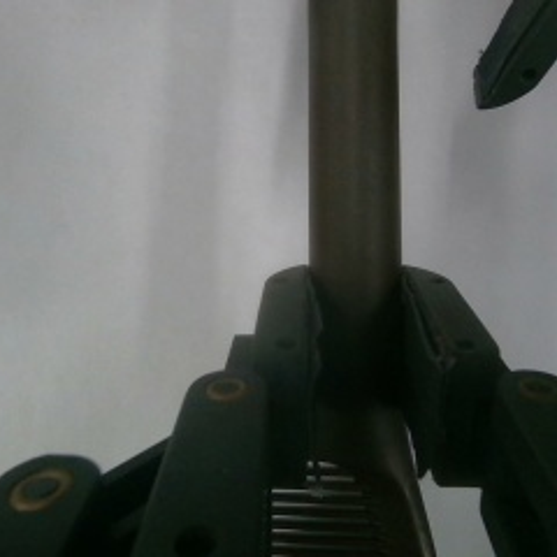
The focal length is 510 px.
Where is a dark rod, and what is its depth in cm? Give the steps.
Location: (356, 219)
Edge pixels: (312, 197), (398, 197)
Span in the image = 398 - 312 = 86 px
Physical span: about 1.4 cm
Distance = focal length * physical span / span in the image = 510 * 1.4 / 86 = 8.3 cm
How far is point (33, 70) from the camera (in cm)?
16.6
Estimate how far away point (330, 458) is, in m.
0.09
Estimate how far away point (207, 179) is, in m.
0.17
